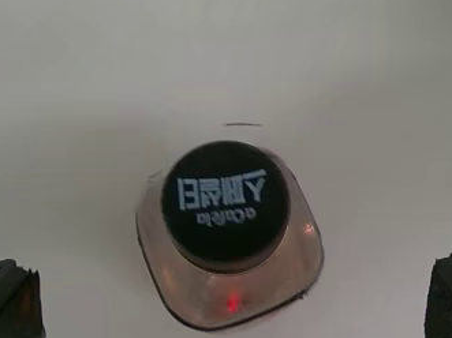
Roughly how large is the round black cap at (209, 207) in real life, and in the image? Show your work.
Real size ~ 3.6 cm
Opposite edges: (164, 216), (286, 192)
Apparent size = sqrt((286 - 164)**2 + (216 - 192)**2) = 124 px
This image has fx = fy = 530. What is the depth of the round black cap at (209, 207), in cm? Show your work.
Distance = focal length * real size / apparent size = 530 * 3.6 / 124 = 15.4 cm
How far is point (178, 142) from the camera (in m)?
0.337
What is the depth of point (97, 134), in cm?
33.5
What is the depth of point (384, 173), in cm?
34.0
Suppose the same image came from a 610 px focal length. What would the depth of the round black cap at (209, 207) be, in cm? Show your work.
Distance = focal length * real size / apparent size = 610 * 3.6 / 124 = 17.7 cm
